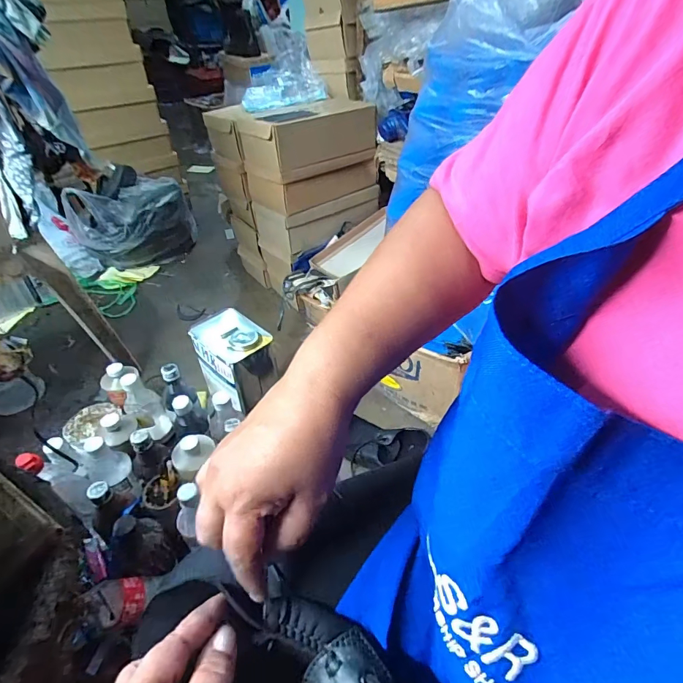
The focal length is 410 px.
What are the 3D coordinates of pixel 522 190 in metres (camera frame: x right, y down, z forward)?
(0.098, -0.082, 0.222)

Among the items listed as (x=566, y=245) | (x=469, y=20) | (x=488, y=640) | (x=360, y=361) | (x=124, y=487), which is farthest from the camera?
(x=124, y=487)

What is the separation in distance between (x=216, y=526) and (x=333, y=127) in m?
1.01

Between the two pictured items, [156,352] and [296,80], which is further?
[296,80]

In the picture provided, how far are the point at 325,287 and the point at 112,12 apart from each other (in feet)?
3.94

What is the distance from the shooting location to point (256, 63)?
191.2 centimetres

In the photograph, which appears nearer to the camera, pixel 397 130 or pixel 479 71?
pixel 479 71

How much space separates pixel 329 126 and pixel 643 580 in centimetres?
107.8

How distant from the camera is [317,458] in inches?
9.69

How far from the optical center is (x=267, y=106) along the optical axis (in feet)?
3.53

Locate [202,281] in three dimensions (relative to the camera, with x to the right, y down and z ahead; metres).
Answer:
(-0.492, -0.212, 1.453)

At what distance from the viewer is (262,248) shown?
119.8cm

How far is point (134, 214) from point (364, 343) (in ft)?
4.40

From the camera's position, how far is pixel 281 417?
0.25 metres

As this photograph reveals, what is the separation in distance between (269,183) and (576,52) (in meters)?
0.87

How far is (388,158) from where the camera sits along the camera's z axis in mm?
1031

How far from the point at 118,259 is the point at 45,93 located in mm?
786

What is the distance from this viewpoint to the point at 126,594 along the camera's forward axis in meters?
0.57

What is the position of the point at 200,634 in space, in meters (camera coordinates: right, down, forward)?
(-0.080, 0.167, 0.234)

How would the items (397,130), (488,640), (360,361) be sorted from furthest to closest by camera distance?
1. (397,130)
2. (360,361)
3. (488,640)

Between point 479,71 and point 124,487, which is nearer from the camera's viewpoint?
point 479,71

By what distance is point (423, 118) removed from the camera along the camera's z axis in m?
0.74

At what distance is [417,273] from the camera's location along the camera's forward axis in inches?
11.33
